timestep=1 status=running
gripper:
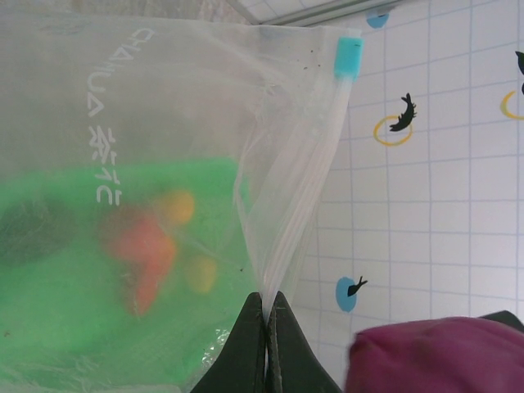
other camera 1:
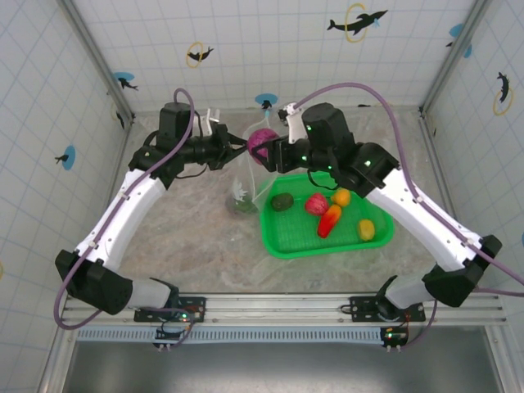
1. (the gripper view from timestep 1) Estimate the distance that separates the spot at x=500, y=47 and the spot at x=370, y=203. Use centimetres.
around 39.1 centimeters
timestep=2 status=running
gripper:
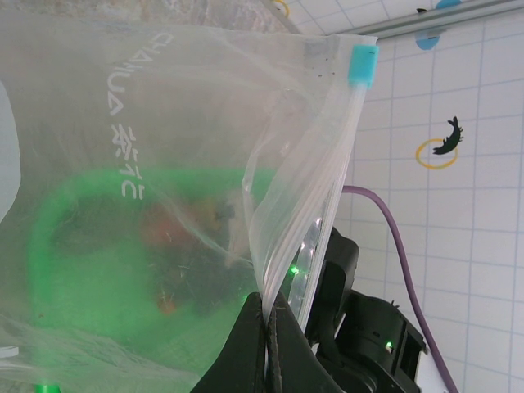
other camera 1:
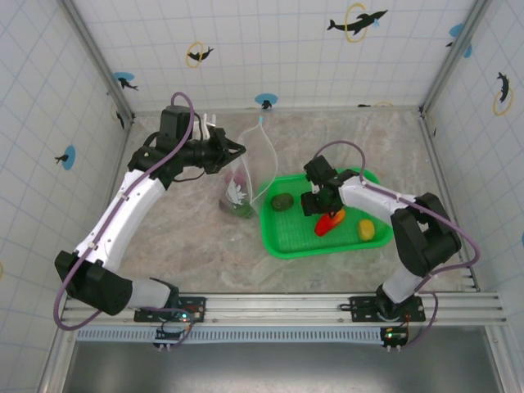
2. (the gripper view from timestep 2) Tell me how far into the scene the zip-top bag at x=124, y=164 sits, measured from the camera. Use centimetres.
around 31.0 centimeters
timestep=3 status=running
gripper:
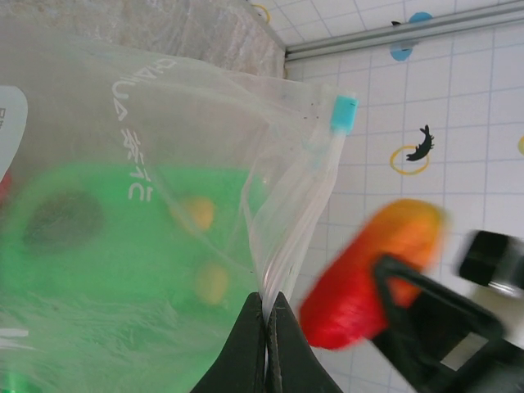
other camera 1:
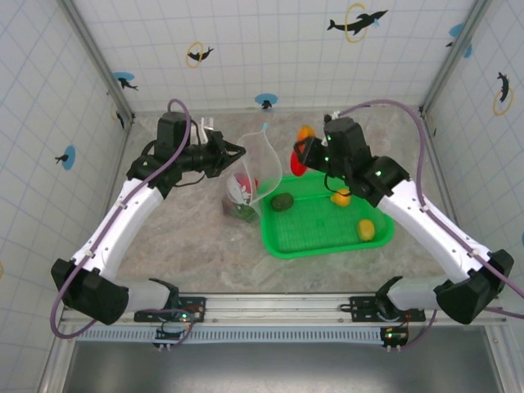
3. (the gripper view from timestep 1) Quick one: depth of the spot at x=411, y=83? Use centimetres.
around 68.9 centimeters
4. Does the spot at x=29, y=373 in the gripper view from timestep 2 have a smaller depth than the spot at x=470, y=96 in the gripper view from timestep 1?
yes
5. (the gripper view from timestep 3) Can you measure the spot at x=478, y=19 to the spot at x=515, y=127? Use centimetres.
around 23.5 centimeters
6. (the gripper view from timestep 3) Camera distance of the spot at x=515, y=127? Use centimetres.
around 63.3 centimeters
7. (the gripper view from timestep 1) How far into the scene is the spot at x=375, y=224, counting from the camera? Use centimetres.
around 73.1 centimeters
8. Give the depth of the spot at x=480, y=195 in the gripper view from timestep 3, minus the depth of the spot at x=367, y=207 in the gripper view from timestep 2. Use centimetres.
-10.9 centimeters
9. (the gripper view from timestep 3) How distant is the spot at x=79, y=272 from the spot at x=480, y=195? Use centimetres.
around 72.2 centimeters
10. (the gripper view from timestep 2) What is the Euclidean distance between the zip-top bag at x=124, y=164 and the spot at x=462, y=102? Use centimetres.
around 68.3 centimeters
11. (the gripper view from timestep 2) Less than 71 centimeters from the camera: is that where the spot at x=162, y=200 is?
yes
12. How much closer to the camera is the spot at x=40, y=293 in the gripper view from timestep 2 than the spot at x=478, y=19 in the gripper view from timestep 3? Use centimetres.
39.8 centimeters
